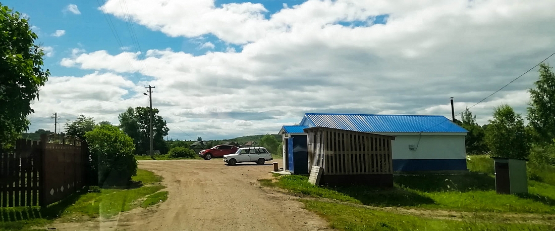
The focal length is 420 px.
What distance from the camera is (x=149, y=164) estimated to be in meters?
32.4

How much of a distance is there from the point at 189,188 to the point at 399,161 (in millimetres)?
14596

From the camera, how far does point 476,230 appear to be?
28.8 ft

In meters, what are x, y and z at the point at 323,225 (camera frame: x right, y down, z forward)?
(1.05, 2.51, 9.62)

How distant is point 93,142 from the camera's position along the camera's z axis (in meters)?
16.9

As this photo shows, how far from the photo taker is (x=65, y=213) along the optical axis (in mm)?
10641

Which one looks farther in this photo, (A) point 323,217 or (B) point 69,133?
(B) point 69,133

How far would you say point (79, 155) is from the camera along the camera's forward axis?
51.2ft

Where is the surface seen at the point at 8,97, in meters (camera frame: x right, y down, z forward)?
(-5.84, -0.38, 9.14)

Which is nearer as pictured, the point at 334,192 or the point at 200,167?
the point at 334,192

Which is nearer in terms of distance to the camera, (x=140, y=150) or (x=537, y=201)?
(x=537, y=201)

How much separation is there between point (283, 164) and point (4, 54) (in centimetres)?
1911

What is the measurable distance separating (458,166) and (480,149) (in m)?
32.0

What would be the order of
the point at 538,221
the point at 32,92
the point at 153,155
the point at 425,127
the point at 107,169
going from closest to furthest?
the point at 32,92, the point at 538,221, the point at 107,169, the point at 425,127, the point at 153,155

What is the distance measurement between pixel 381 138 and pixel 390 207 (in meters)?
5.15

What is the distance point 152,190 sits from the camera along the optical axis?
606 inches

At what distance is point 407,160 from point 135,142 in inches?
2066

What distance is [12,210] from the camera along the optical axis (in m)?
10.5

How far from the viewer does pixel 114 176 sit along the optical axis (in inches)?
668

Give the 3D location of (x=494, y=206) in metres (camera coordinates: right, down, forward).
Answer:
(8.08, 3.40, 15.67)

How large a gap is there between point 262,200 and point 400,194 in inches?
271

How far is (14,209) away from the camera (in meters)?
10.6

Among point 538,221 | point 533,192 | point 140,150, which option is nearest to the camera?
point 538,221
